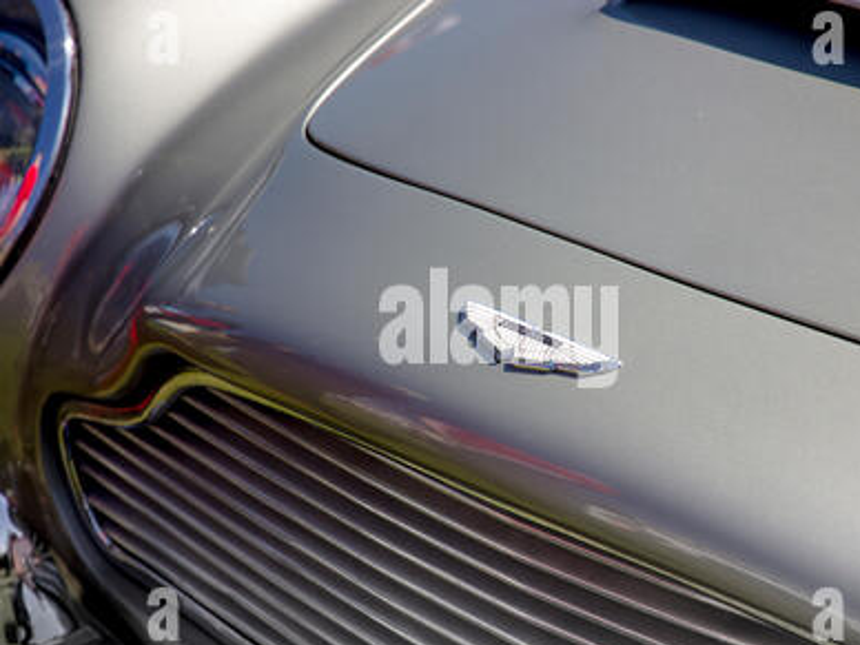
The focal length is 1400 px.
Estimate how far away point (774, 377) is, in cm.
80.3
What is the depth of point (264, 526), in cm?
92.5
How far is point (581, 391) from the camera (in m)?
0.813
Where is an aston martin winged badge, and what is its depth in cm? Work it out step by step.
Location: (528, 344)
Endpoints: (457, 320), (619, 366)
Apparent size = sqrt((619 - 457)^2 + (366 - 320)^2) = 168 px
Actual size ≈ 10.0 cm
Distance from the camera = focal length * actual size / apparent size = 1400 * 10.0 / 168 = 83.3 cm
